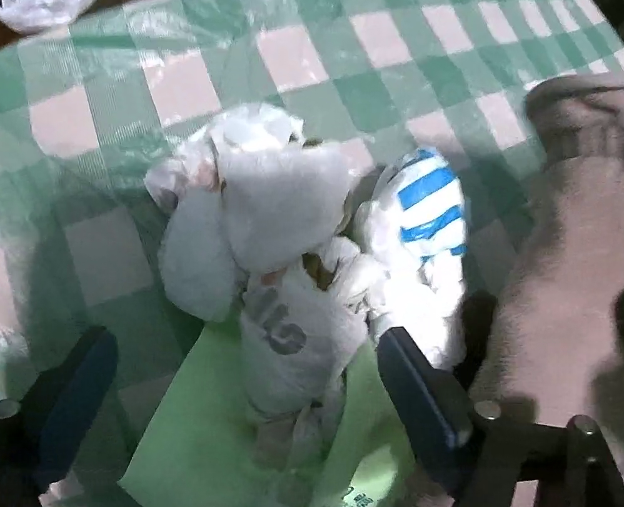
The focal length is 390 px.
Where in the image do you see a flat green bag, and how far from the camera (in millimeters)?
(235, 461), 132 millimeters

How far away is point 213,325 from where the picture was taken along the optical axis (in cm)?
14.3

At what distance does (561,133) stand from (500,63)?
157mm

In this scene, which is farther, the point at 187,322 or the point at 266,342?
the point at 187,322

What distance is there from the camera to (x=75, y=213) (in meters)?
0.135

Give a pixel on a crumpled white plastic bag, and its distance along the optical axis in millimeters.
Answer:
(266, 217), 119 millimeters

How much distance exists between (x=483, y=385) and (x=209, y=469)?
102 millimetres

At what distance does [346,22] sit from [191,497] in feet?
0.795

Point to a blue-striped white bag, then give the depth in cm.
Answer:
(429, 205), 13.1 cm

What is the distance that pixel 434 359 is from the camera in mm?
135

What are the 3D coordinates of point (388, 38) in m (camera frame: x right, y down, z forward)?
(0.049, -0.123, 0.196)

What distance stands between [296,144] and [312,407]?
0.089 metres

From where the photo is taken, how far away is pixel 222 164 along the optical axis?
122mm

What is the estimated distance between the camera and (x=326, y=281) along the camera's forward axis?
11.8 centimetres

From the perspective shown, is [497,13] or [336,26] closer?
[336,26]

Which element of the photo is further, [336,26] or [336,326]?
[336,26]

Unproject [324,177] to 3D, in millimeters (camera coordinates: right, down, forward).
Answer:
(4, -24, 121)

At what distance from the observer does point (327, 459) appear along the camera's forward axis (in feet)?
0.387

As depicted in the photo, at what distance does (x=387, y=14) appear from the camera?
0.196 meters

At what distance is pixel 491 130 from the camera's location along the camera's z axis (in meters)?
0.208
